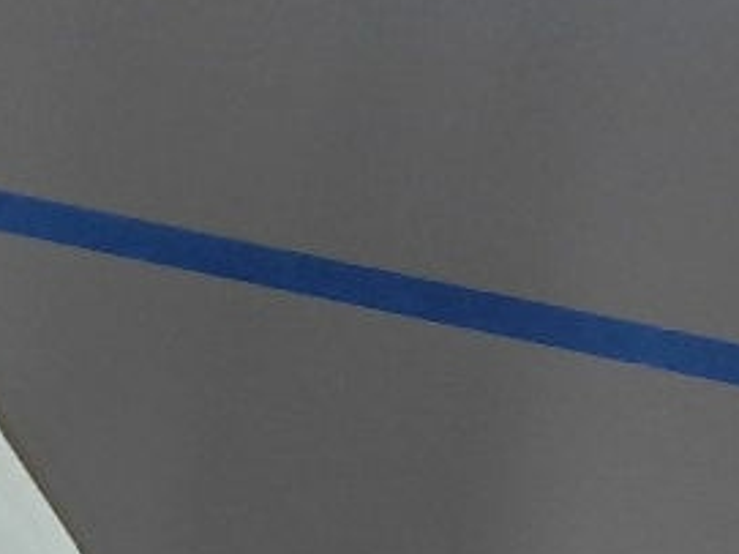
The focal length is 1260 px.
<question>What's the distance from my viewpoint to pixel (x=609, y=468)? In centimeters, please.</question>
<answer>30.0 cm.</answer>
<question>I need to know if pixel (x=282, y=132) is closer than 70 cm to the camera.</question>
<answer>Yes</answer>
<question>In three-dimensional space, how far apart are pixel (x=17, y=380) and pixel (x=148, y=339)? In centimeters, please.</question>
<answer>Close to 3.6 cm.</answer>
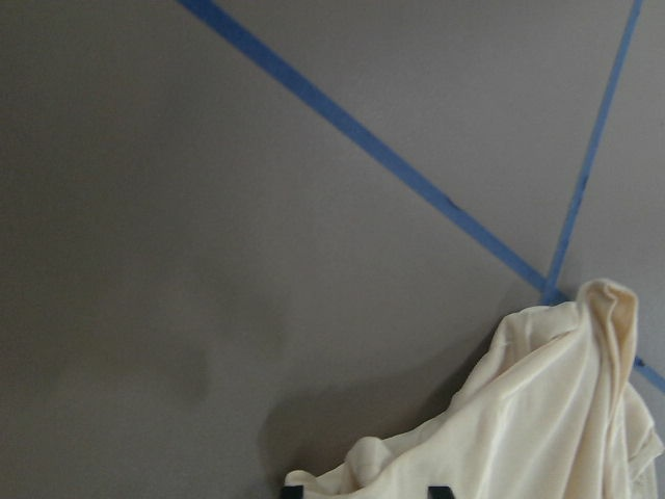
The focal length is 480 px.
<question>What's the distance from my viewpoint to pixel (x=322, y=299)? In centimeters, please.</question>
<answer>21.4 cm.</answer>
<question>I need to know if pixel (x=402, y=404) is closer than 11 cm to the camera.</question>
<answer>No</answer>
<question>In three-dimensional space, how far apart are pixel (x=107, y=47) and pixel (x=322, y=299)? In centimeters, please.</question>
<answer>Close to 12.8 cm.</answer>
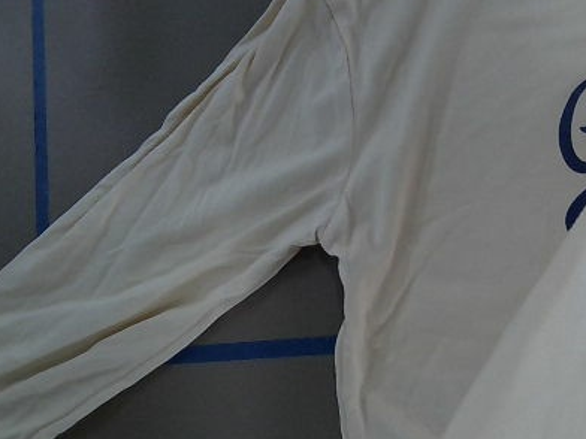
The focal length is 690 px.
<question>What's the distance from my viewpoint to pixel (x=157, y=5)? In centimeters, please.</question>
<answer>44.7 cm.</answer>
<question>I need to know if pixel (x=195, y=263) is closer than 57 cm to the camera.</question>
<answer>Yes</answer>
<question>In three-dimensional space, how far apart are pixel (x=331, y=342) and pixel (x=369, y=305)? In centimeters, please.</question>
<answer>Close to 3.1 cm.</answer>
